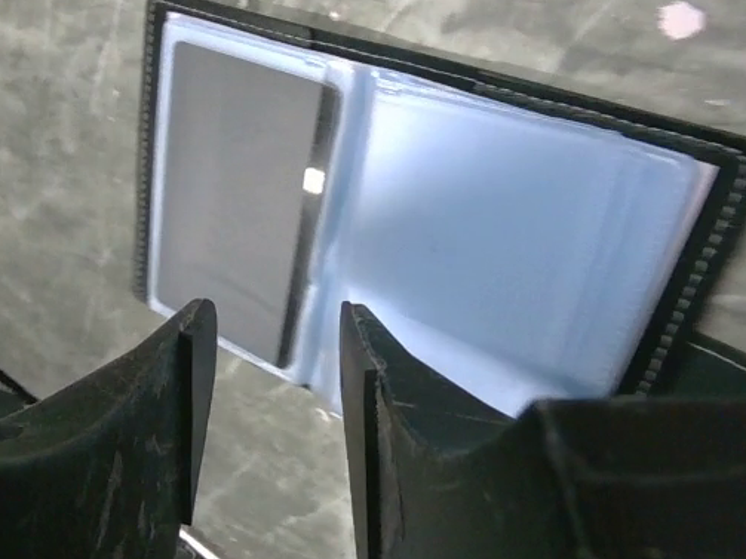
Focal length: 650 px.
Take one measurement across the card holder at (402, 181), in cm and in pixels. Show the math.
Real size ≈ 15.6 cm
Opposite edges: (139, 158), (697, 317)
Size in pixels = sqrt((697 - 139)^2 + (317 - 158)^2) = 580 px
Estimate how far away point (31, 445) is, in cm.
7.1
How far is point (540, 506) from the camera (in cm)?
3.8
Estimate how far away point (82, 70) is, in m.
0.218
